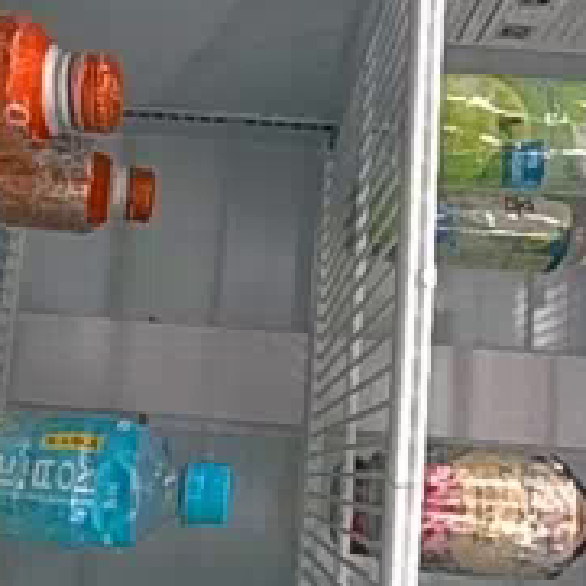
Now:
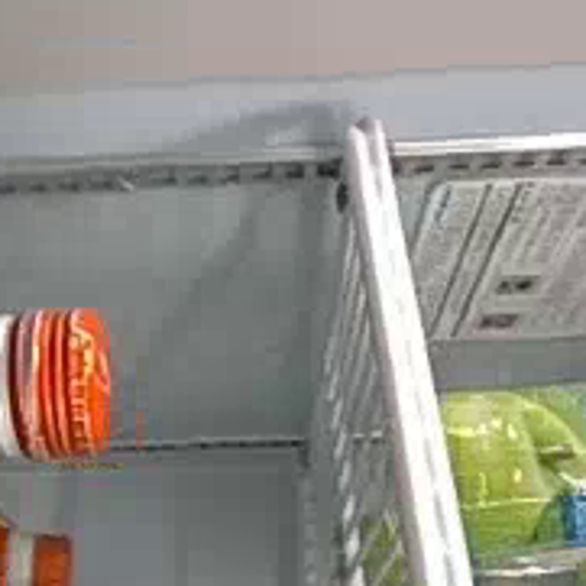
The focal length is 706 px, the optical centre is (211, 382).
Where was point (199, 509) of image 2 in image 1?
[239, 177]
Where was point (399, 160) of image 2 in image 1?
out of view
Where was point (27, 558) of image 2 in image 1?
[124, 182]
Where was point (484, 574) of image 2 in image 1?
[453, 229]
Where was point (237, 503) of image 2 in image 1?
[272, 175]
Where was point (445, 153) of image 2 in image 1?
out of view
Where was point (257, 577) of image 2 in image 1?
[280, 236]
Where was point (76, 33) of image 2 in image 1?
out of view
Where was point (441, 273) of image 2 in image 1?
out of view
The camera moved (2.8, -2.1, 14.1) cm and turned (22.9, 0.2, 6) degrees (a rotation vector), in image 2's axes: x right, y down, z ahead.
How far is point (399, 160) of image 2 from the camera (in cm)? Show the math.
Same point in image 1: out of view, so can't triangulate
Estimated depth ≈ 29.9 cm
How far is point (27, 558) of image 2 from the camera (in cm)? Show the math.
Same point in image 1: (124, 182)
Lens distortion: small
With the camera's turn undone = (124, 182) rotated by (-22.9, -0.2, -6) degrees = (119, 479)
Disparity in x = 119 − 27 = 92 px
Pixels from centre = 119 − 211 = -92 px
Depth = (focal length × move right − pixels from centre × move ahead) ÷ disparity = (706 × 2.8 − (-92) × 14.1) ÷ 92 = (1976.8 − (-1297.2)) ÷ 92 = 3274 ÷ 92 = 35.6 cm
